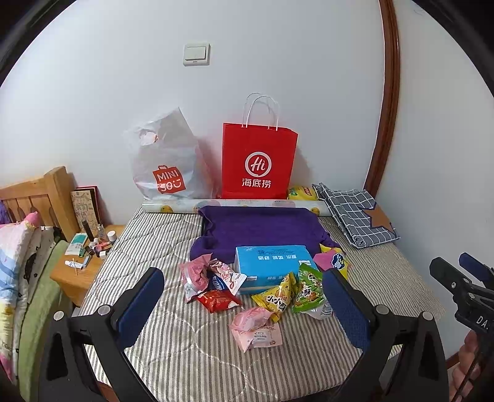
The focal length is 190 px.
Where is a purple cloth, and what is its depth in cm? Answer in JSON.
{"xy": [230, 228], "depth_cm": 53.4}
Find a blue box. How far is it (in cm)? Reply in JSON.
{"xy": [265, 265], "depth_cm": 34.2}
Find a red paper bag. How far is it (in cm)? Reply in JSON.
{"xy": [258, 154], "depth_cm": 57.4}
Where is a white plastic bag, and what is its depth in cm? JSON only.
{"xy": [169, 165], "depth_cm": 51.6}
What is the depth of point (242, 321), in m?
0.268
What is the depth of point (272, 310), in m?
0.299
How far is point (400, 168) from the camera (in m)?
0.578
